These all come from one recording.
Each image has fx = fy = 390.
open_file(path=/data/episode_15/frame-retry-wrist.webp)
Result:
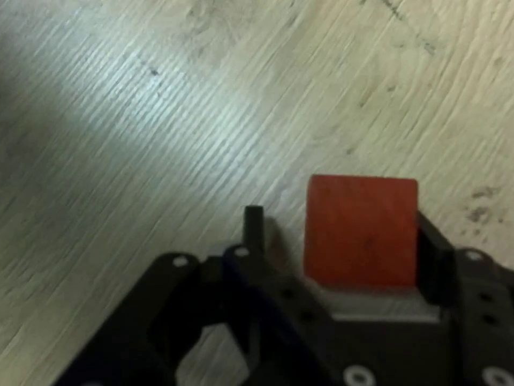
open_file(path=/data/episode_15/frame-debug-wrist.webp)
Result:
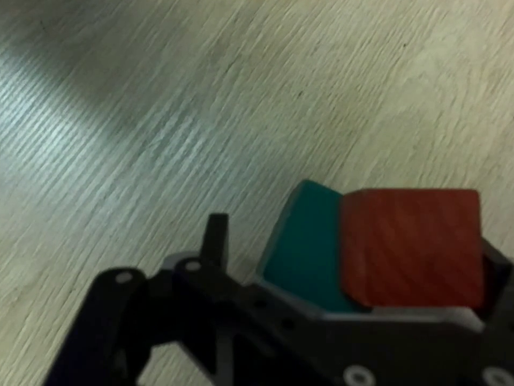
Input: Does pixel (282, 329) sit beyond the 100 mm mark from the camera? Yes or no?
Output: No.
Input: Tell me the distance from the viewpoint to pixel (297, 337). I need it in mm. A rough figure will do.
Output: 81 mm.
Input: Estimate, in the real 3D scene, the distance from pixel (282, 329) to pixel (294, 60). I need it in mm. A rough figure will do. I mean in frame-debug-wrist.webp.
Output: 202 mm.
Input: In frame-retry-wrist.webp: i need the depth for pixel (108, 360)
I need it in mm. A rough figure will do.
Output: 80 mm.
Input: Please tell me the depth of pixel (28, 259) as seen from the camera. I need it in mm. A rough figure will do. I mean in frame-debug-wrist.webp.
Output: 229 mm.
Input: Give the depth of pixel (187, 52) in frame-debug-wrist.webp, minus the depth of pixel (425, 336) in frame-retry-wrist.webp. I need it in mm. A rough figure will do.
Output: 156 mm.
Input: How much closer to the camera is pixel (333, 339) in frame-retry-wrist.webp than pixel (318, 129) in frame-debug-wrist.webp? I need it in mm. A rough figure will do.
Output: 166 mm.
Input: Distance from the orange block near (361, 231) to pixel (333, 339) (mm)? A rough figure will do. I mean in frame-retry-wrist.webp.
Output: 73 mm.
